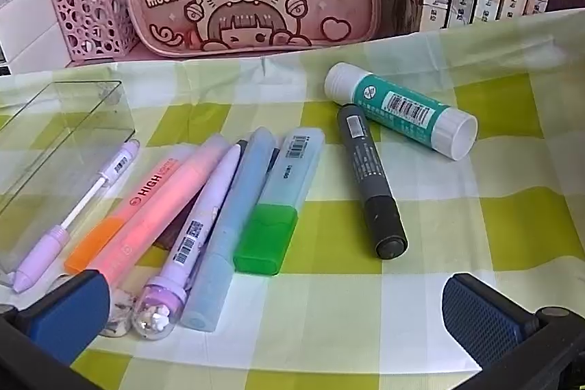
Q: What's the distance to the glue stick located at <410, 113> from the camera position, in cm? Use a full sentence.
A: From the viewpoint of this photo, the glue stick located at <410, 113> is 31.3 cm away.
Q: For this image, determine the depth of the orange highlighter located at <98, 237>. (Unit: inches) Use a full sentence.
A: Looking through the camera, the orange highlighter located at <98, 237> is about 10.8 in away.
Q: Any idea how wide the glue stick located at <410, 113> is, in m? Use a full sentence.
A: The estimated width of the glue stick located at <410, 113> is 0.028 m.
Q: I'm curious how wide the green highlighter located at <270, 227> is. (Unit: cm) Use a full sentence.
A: The green highlighter located at <270, 227> is roughly 2.4 cm across.
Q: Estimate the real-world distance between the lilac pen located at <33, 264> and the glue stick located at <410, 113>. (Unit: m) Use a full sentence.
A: Measured point to point, the lilac pen located at <33, 264> and the glue stick located at <410, 113> are 0.245 m apart.
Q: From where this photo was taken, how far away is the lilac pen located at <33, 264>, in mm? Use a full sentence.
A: From the viewpoint of this photo, the lilac pen located at <33, 264> is 266 mm away.
